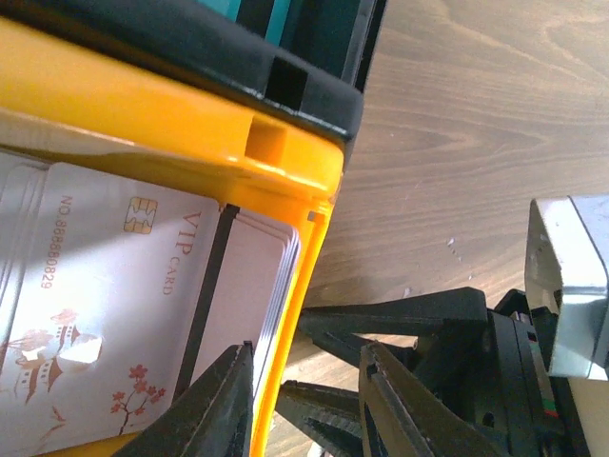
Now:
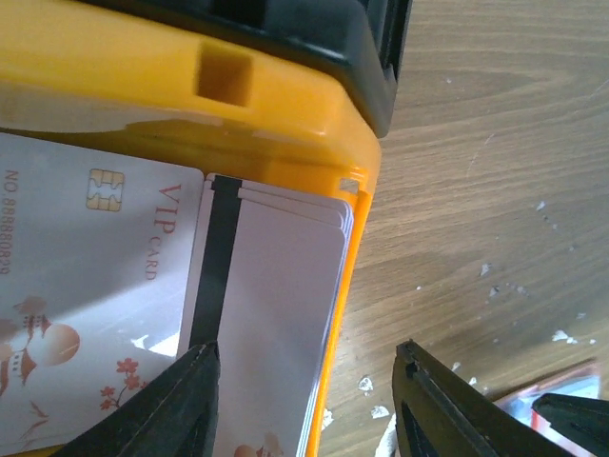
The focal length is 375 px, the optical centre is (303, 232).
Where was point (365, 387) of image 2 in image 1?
hidden
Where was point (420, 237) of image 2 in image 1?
[359, 263]
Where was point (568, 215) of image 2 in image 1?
[470, 250]
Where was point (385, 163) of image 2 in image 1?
[338, 198]
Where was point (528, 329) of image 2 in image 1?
hidden
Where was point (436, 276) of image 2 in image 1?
[369, 297]
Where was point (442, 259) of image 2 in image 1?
[375, 282]
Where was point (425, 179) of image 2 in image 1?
[368, 214]
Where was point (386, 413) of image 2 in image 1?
hidden
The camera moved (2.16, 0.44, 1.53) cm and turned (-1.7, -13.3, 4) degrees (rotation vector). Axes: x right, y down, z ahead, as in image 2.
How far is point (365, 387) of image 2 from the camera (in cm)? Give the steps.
Match in image 1: hidden, so can't triangulate
Estimated depth ≈ 17.3 cm
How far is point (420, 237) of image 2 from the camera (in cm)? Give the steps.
Match in image 1: (359, 263)
Lens distortion: small
With the camera's turn undone = (359, 263) rotated by (1.7, 13.3, -4) degrees = (454, 246)
Parallax in x = 454 - 420 = 34 px
Pixels from centre = 454 - 303 = 151 px
Depth = (focal length × move right - pixels from centre × move ahead) / parallax = (375 × 2.16 - 151 × 1.53) / 34 = (810 - 231.03) / 34 = 578.97 / 34 = 17.0 cm
